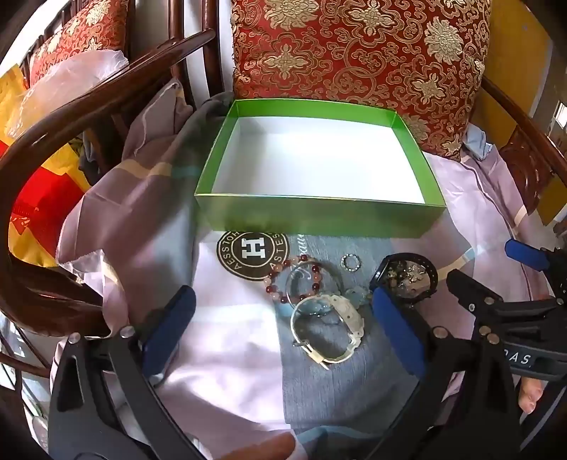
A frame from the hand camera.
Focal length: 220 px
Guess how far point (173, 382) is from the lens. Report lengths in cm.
Estimated at 15.5 centimetres.
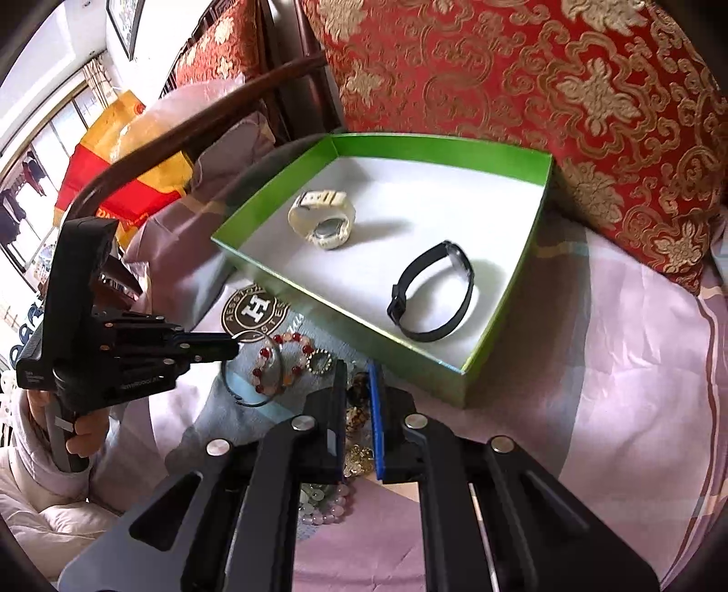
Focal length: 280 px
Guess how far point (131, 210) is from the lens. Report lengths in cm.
Estimated at 35.4 centimetres.
